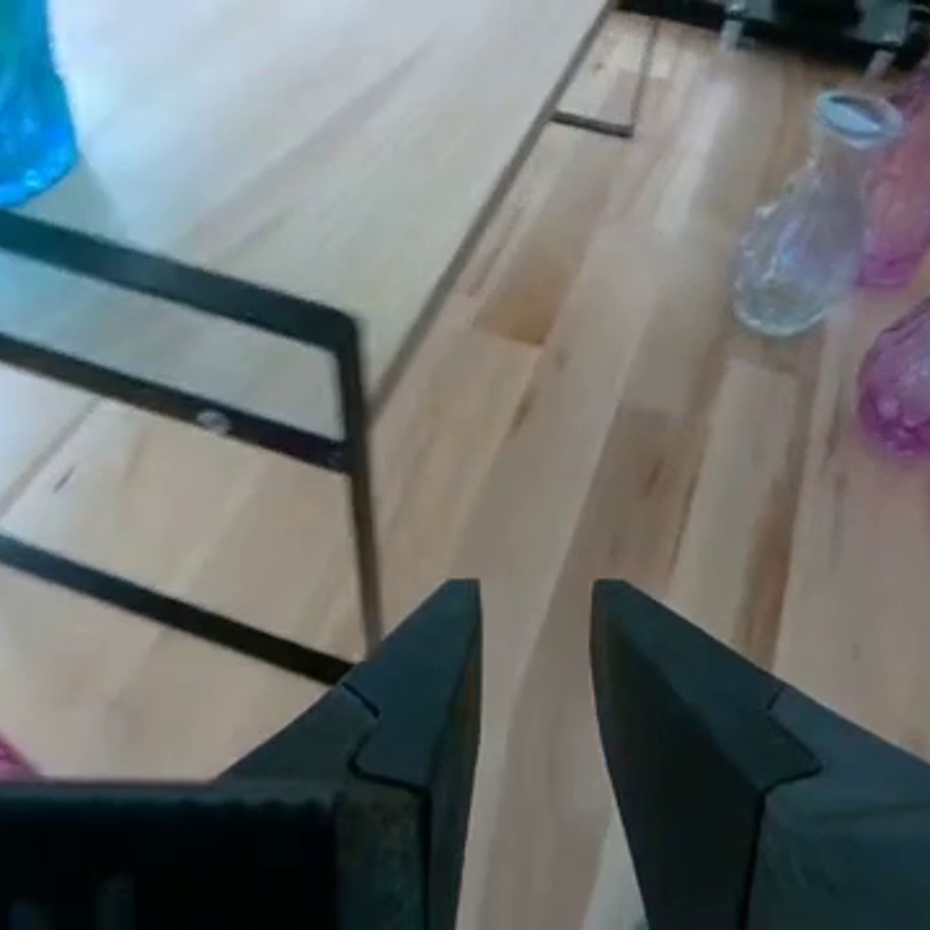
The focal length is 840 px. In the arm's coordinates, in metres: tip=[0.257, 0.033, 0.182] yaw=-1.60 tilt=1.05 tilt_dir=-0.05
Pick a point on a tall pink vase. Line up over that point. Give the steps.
Tall pink vase: at (910, 184)
Going straight down, the gripper lands: below the image
Offset right in the image ≈ 0.214 m
Offset up in the image ≈ 0.322 m
Image right, in the arm's axes = (cos(yaw), sin(yaw)) = (cos(-1.60), sin(-1.60)) = (-0.029, -1.000)
Image up, in the arm's axes = (-sin(yaw), cos(yaw)) = (1.000, -0.029)
Move = offset right * image right + offset up * image up = 0.214 * (-0.029, -1.000) + 0.322 * (1.000, -0.029) = (0.316, -0.223) m
Goal = tip + move = (0.257, 0.033) + (0.316, -0.223) = (0.573, -0.190) m
Distance to move = sqrt(0.316^2 + (-0.223)^2) = 0.387 m
Already lined up (within 0.02 m)? 0.387 >= 0.02, so no
